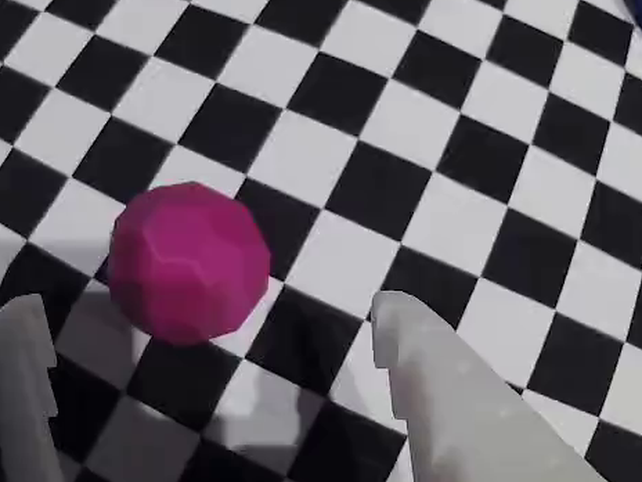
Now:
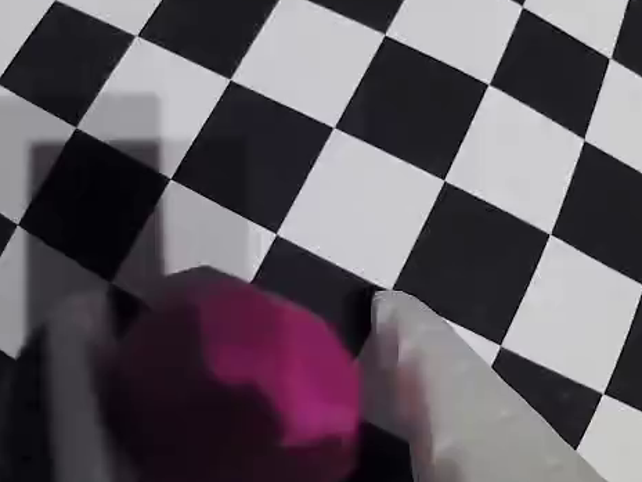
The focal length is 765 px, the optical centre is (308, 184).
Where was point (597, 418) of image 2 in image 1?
[477, 296]
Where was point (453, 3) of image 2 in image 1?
[366, 29]
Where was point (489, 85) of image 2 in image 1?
[389, 80]
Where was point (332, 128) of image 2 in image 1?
[283, 110]
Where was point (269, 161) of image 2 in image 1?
[241, 132]
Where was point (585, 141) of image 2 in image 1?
[461, 114]
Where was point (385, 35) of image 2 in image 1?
[319, 51]
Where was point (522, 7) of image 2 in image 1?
[416, 28]
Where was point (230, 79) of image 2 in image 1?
[215, 83]
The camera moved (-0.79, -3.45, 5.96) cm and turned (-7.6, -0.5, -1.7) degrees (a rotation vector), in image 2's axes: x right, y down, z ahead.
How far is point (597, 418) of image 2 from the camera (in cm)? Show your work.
Match in image 1: (477, 296)
Lens distortion: too large to triangulate
Depth ≈ 11.2 cm
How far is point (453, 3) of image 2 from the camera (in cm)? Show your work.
Match in image 1: (366, 29)
Lens distortion: too large to triangulate
Depth ≈ 13.7 cm
